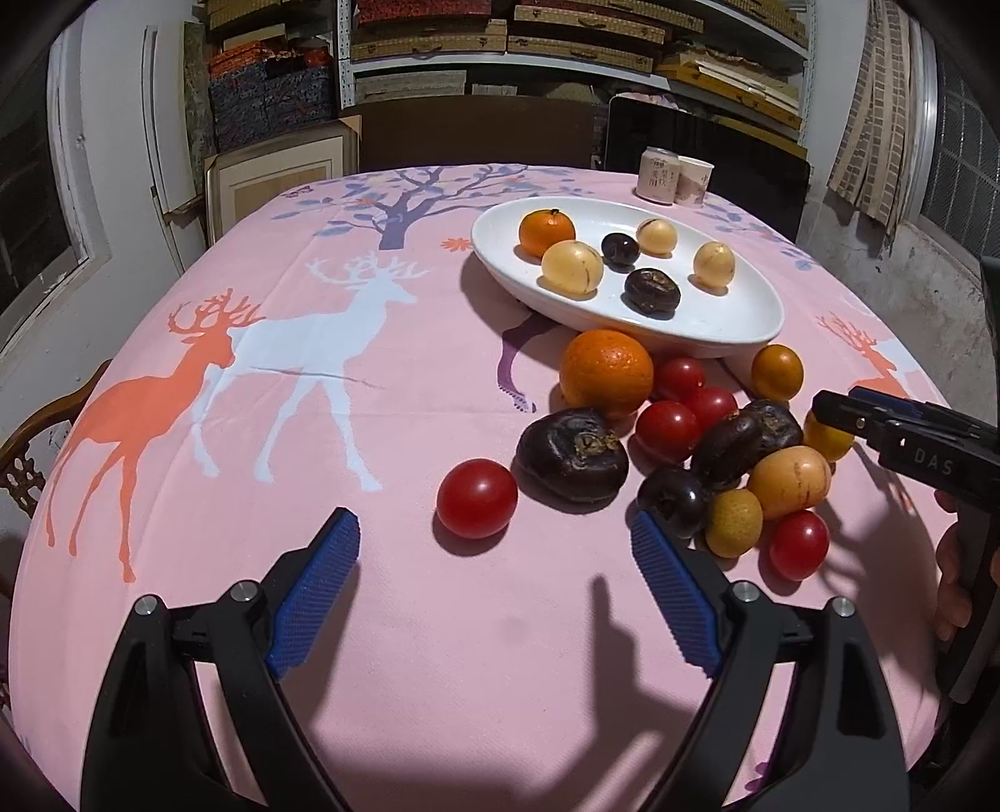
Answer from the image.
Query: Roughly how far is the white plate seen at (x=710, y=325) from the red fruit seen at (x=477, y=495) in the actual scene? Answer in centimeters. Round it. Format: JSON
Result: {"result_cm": 22}
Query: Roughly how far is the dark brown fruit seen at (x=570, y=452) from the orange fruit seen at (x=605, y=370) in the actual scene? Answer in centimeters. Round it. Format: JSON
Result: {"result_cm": 4}
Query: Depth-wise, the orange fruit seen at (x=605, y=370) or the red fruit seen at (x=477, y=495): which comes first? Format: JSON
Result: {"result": "red fruit"}
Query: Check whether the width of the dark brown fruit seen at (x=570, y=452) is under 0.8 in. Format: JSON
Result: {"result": false}
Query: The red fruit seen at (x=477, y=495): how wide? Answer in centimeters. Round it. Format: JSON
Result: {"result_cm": 3}
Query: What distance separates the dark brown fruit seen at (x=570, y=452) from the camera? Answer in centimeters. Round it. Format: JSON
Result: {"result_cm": 15}
